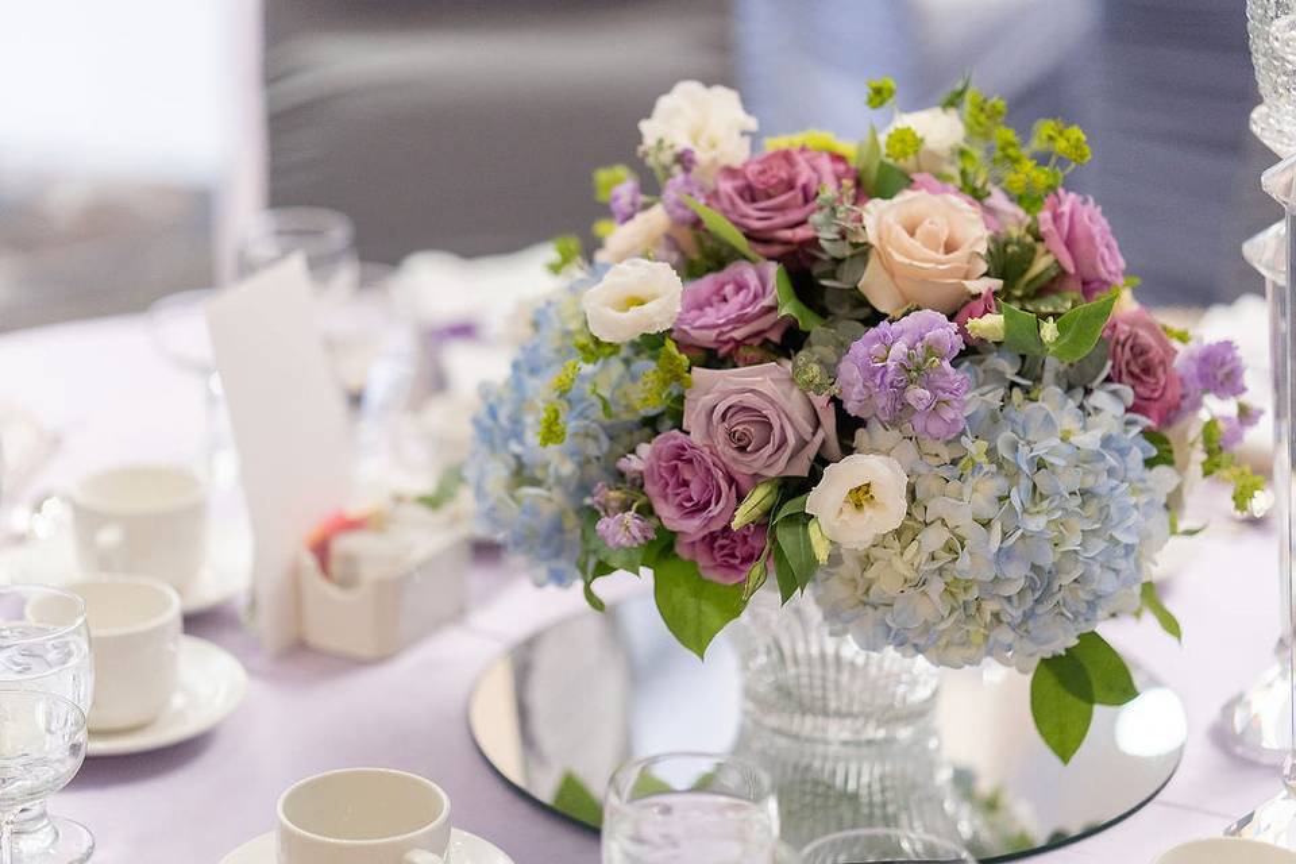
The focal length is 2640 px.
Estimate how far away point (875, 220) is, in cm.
125.6
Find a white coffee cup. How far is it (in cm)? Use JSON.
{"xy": [131, 648], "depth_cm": 132.8}
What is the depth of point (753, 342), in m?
1.256
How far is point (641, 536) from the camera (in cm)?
123.9
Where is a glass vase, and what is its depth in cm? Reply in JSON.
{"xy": [828, 679], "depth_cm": 133.6}
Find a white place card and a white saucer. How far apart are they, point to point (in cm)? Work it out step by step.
White place card: pixel (280, 428), depth ≈ 147.1 cm
White saucer: pixel (186, 705), depth ≈ 137.4 cm
Difference in the image plane ≈ 14.8 cm
Depth difference = 147.1 - 137.4 = 9.7 cm
Total distance = √(difference in the image plane² + depth difference²) = √(14.8² + 9.7²) = 17.7 cm
